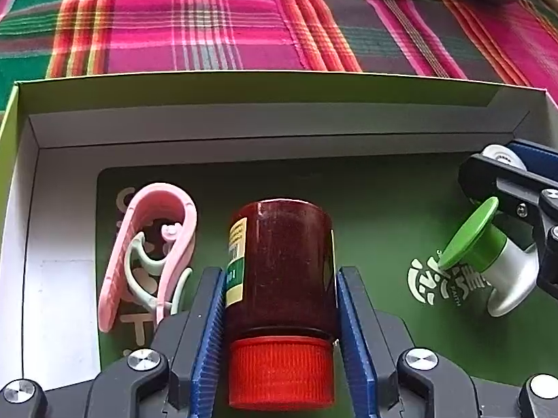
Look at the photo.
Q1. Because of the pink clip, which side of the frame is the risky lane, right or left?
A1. Left

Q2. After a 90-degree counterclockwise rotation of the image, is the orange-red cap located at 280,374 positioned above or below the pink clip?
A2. Above

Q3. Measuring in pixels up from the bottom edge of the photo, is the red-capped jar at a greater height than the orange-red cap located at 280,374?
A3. Yes

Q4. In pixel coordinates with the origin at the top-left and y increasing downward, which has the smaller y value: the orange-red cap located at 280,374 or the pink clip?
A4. The pink clip

